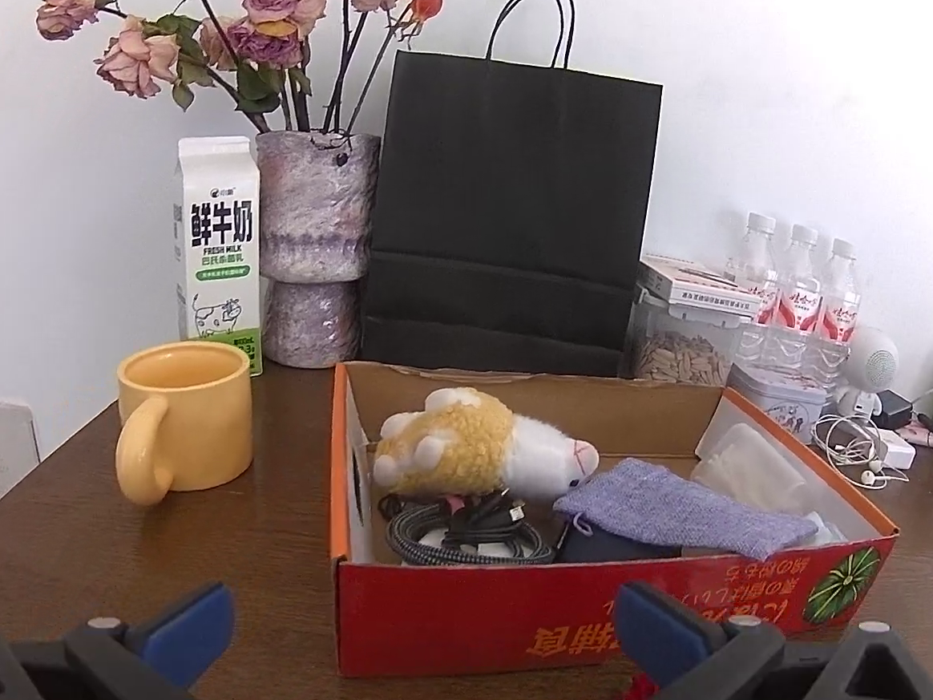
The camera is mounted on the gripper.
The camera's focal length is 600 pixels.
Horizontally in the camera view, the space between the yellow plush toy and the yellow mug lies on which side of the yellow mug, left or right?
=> right
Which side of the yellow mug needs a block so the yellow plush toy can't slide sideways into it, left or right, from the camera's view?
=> right
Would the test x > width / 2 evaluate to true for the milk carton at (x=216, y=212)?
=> no
